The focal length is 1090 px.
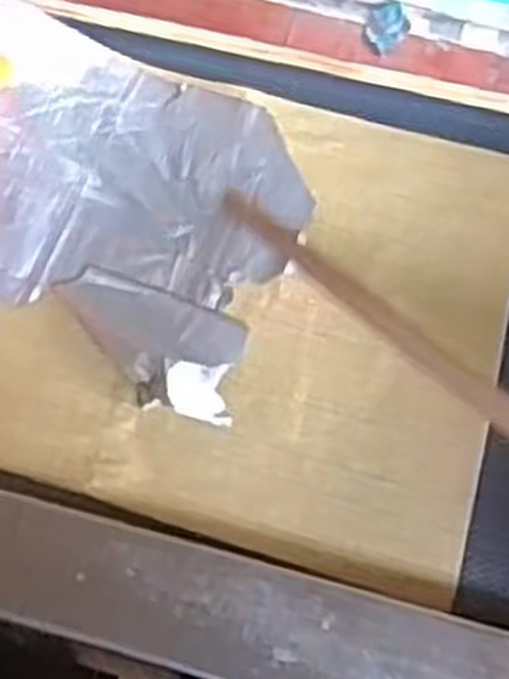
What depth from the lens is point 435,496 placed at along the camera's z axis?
1.335ft

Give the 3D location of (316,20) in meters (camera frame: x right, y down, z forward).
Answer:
(0.026, -0.134, 0.450)

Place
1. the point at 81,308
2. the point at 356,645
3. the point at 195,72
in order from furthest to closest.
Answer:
the point at 195,72
the point at 81,308
the point at 356,645

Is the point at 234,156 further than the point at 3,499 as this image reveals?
Yes

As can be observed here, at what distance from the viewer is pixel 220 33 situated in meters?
0.455

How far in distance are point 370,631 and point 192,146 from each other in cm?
20.4

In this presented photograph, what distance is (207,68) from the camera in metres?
0.470

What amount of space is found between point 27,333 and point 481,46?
0.220m

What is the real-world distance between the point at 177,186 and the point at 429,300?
0.111 metres

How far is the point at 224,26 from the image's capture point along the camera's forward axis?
45.4cm

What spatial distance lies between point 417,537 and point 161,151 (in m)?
0.184

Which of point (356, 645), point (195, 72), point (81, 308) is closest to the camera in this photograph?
point (356, 645)

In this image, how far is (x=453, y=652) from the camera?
376 mm

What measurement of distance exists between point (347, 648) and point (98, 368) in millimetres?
132

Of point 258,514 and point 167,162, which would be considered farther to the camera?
point 167,162

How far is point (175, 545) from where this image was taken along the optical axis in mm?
379

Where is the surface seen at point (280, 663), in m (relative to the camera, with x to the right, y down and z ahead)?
(0.007, 0.104, 0.371)

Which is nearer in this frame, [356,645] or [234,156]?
[356,645]

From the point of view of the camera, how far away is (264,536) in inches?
15.68

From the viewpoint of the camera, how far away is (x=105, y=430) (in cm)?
40.6

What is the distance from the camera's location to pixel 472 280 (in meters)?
0.436

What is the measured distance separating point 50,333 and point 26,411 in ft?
0.107

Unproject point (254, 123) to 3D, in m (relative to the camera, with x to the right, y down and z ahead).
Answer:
(0.000, -0.093, 0.462)
